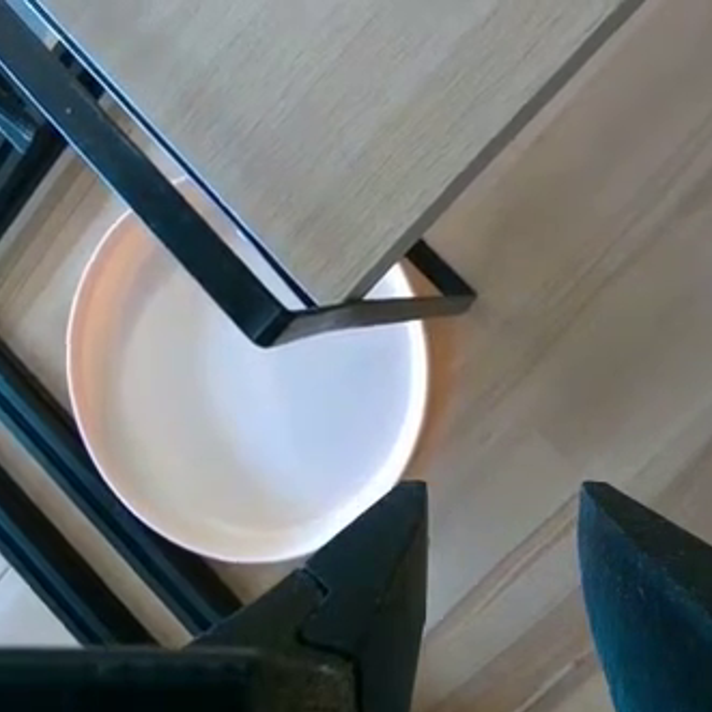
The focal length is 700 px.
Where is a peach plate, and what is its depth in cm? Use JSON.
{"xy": [250, 409], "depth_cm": 34.9}
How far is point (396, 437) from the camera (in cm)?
33.1
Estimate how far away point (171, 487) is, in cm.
35.7
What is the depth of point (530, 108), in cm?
16.7
